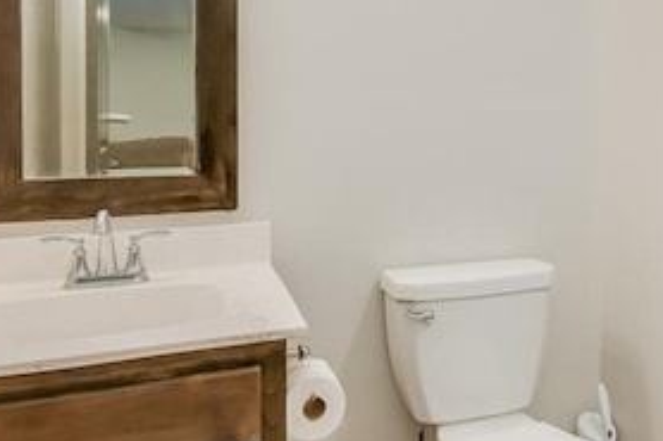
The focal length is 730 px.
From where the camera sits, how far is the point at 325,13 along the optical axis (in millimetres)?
1815

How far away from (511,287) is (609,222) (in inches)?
16.6

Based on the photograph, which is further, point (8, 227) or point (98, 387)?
point (8, 227)

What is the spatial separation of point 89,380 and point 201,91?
0.73 metres

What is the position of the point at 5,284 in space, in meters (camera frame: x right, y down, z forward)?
(-0.64, 0.12, 1.74)

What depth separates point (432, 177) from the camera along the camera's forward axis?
1923 millimetres

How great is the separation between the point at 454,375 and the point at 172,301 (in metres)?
0.66

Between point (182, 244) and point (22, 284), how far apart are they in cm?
31

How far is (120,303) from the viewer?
1668mm

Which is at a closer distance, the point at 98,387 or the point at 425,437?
the point at 98,387

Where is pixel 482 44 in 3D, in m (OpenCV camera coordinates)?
(0.40, -0.47, 1.90)

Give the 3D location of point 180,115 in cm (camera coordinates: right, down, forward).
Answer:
(-33, -25, 178)

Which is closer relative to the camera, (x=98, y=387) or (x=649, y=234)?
(x=98, y=387)

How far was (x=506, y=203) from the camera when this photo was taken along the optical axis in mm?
1972

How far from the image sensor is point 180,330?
133 cm

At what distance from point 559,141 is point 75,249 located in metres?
1.21

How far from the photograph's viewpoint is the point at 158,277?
1.76 meters

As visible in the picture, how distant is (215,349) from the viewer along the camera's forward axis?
1317 millimetres

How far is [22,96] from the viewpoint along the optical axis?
1.72 m

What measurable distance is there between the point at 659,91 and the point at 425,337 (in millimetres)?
846

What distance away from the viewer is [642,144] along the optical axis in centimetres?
181
